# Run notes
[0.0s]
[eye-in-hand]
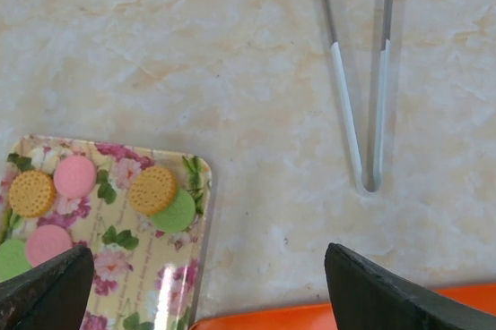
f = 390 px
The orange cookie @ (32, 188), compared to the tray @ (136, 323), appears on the left side in the image.
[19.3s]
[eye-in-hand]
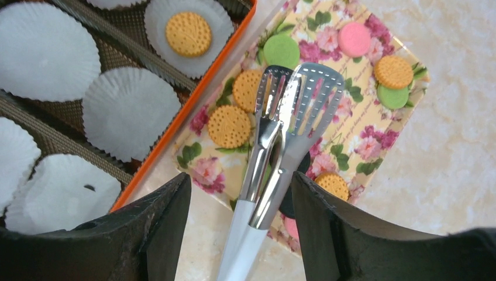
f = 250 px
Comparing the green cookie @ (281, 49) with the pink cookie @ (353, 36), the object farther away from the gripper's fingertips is the pink cookie.
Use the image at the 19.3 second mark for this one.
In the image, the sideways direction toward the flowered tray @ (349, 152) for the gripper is right.
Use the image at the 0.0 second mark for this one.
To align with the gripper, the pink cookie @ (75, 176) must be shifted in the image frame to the right.
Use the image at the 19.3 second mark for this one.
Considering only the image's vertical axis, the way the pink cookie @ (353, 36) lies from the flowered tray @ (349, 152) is up.
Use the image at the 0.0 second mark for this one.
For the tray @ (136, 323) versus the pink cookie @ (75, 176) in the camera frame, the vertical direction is down.
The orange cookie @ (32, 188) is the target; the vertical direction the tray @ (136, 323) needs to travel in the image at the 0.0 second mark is up.
